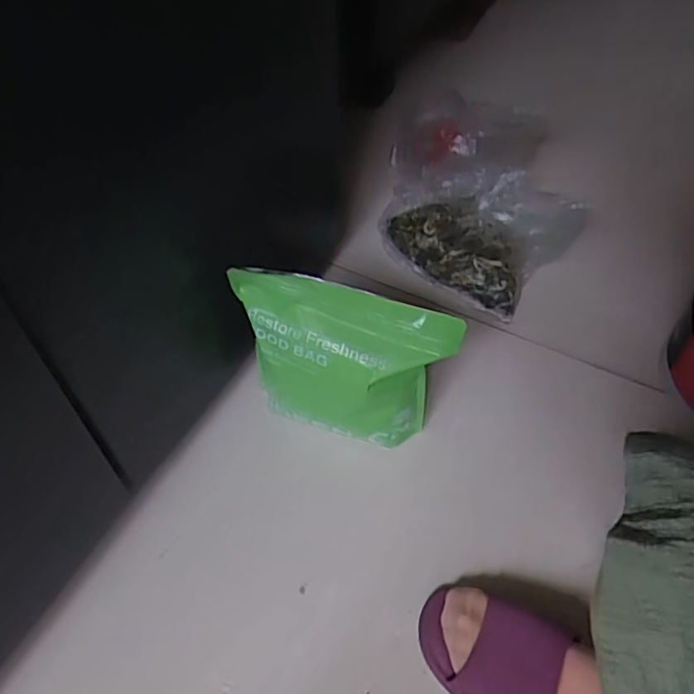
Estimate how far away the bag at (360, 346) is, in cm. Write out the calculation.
Edges: (226, 273), (463, 341)
True size ≈ 24.0 cm
Size in pixels = √((463 − 226)² + (341 − 273)²) = 247 px
Focal length ≈ 610 px
Depth = focal length × true size ÷ size in pixels = 610 × 24.0 ÷ 247 = 59.3 cm
